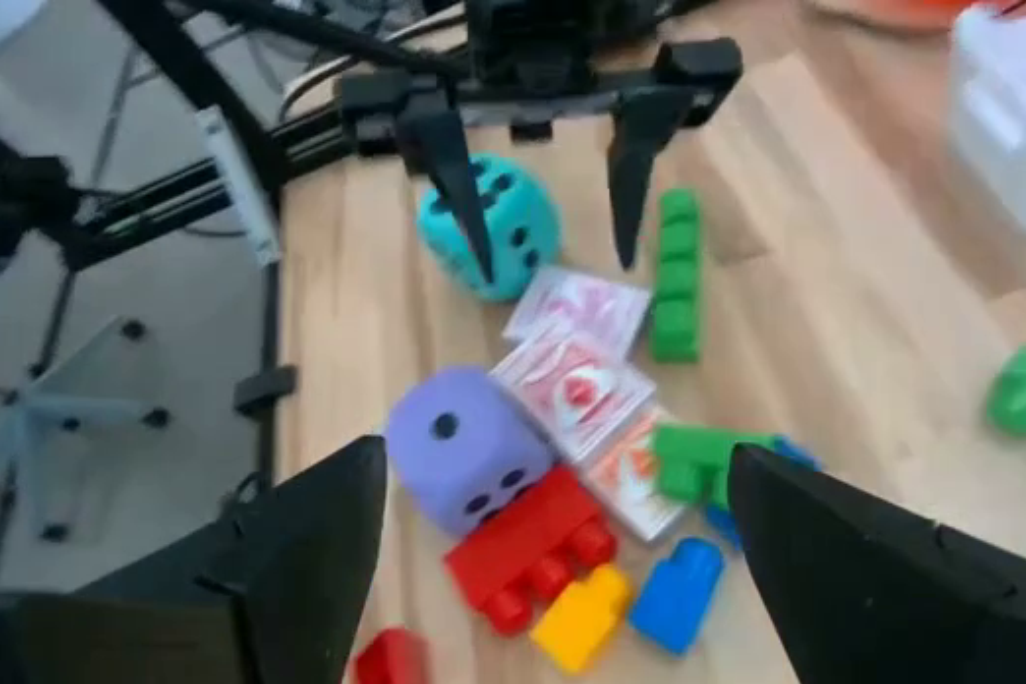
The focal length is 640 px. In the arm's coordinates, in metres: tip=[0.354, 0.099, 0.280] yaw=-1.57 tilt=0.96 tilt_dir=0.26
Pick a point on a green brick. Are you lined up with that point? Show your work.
Green brick: at (677, 317)
Going straight down, the gripper lands at: (706, 661)
Error right in the picture ≈ 0.016 m (measured in the arm's xy plane; from this camera angle, the point appears left of the landing spot)
Error up in the picture ≈ 0.196 m
Picture right, in the arm's axes = (cos(yaw), sin(yaw)) = (cos(-1.57), sin(-1.57)) = (0.001, -1.000)
Picture up, in the arm's axes = (-sin(yaw), cos(yaw)) = (1.000, 0.001)
Move = error right × picture right + error up × picture up = 0.016 × (0.001, -1.000) + 0.196 × (1.000, 0.001) = (0.196, -0.016) m
Goal = tip + move = (0.354, 0.099) + (0.196, -0.016) = (0.550, 0.083) m
Length of the move = √(0.196² + (-0.016)²) = 0.197 m
Lined up (within 0.02 m)? 0.197 ≥ 0.02, so no
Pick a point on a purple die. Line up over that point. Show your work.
Purple die: at (470, 455)
Going straight down, the gripper lands at: (706, 661)
Error right in the picture ≈ -0.106 m
Error up in the picture ≈ 0.102 m
Picture right, in the arm's axes = (cos(yaw), sin(yaw)) = (cos(-1.57), sin(-1.57)) = (0.001, -1.000)
Picture up, in the arm's axes = (-sin(yaw), cos(yaw)) = (1.000, 0.001)
Move = error right × picture right + error up × picture up = -0.106 × (0.001, -1.000) + 0.102 × (1.000, 0.001) = (0.102, 0.106) m
Goal = tip + move = (0.354, 0.099) + (0.102, 0.106) = (0.456, 0.205) m
Length of the move = √(0.102² + 0.106²) = 0.147 m
Lined up before moving (within 0.02 m)? 0.147 ≥ 0.02, so no
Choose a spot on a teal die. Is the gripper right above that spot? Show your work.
Teal die: at (523, 223)
Going straight down, the gripper lands at: (706, 661)
Error right in the picture ≈ -0.075 m
Error up in the picture ≈ 0.280 m
Picture right, in the arm's axes = (cos(yaw), sin(yaw)) = (cos(-1.57), sin(-1.57)) = (0.001, -1.000)
Picture up, in the arm's axes = (-sin(yaw), cos(yaw)) = (1.000, 0.001)
Move = error right × picture right + error up × picture up = -0.075 × (0.001, -1.000) + 0.280 × (1.000, 0.001) = (0.280, 0.075) m
Goal = tip + move = (0.354, 0.099) + (0.280, 0.075) = (0.634, 0.174) m
Length of the move = √(0.280² + 0.075²) = 0.290 m
Lined up (within 0.02 m)? 0.290 ≥ 0.02, so no
